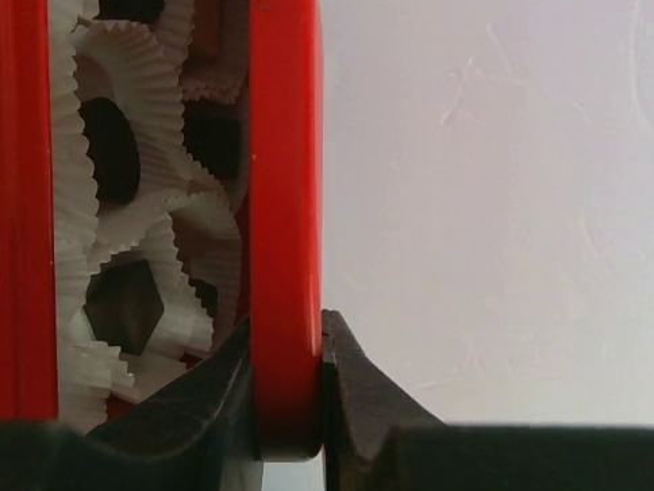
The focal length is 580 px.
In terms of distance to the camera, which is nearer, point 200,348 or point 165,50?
point 165,50

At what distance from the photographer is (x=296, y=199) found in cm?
10.9

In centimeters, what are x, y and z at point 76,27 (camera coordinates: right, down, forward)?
(-7.2, -6.2, 16.4)

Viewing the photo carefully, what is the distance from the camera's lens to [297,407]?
110 mm

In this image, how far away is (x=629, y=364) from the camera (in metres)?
0.404

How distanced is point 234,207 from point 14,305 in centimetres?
15.8

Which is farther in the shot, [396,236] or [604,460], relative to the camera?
[396,236]

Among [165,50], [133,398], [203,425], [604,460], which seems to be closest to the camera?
[604,460]

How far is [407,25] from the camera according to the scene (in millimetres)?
371

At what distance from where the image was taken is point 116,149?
0.194 meters

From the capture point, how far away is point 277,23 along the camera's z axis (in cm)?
10.8

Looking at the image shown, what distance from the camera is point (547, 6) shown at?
0.351 meters

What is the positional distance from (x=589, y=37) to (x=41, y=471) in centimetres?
38.8

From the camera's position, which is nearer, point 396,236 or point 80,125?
point 80,125

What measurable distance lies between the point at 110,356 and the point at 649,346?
36.3 centimetres

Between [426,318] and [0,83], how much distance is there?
351 millimetres

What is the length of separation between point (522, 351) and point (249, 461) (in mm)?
357

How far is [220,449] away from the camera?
0.071 metres

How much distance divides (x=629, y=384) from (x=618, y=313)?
0.181 ft

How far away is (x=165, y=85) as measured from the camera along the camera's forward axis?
206mm

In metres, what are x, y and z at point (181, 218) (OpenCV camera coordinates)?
(-0.060, -0.011, 0.238)

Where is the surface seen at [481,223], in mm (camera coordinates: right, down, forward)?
(105, -15, 398)

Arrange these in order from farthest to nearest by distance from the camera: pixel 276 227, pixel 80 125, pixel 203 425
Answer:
1. pixel 80 125
2. pixel 276 227
3. pixel 203 425
